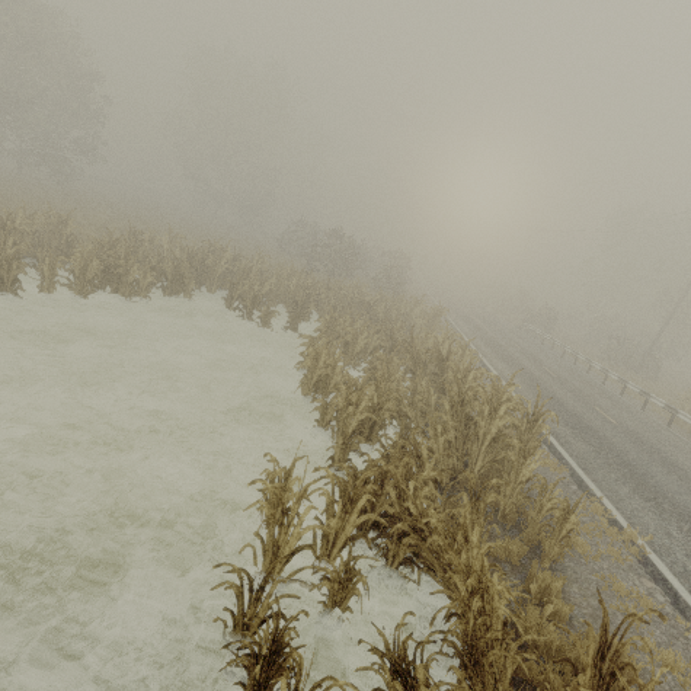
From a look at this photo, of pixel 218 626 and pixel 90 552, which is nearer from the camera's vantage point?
pixel 218 626

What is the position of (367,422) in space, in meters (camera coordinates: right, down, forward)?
(0.47, 1.63, 9.68)

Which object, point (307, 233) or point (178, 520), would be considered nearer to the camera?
point (178, 520)

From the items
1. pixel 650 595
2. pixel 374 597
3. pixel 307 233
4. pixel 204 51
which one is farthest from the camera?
pixel 204 51

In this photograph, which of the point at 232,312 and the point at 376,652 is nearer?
the point at 376,652

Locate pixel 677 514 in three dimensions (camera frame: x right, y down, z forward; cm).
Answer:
(706, 360, 953)

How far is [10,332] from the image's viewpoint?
37.3ft

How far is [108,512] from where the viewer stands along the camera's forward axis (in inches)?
257

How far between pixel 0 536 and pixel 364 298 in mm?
18678

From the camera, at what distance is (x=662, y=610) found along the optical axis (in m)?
6.50

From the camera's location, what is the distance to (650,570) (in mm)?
7351

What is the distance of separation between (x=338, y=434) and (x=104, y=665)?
5.46 metres

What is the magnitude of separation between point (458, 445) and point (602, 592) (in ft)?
10.8

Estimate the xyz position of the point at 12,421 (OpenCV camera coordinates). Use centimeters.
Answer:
(-559, 129, 800)

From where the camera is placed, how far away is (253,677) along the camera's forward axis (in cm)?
397

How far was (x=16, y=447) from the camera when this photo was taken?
7.37 metres

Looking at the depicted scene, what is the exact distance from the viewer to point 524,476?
7.55m

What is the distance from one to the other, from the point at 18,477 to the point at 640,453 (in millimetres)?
14731

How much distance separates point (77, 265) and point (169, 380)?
498 cm

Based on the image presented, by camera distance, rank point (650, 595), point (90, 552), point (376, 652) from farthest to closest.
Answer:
point (650, 595), point (90, 552), point (376, 652)

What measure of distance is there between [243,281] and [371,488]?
42.2 ft

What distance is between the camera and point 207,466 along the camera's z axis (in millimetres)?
8301
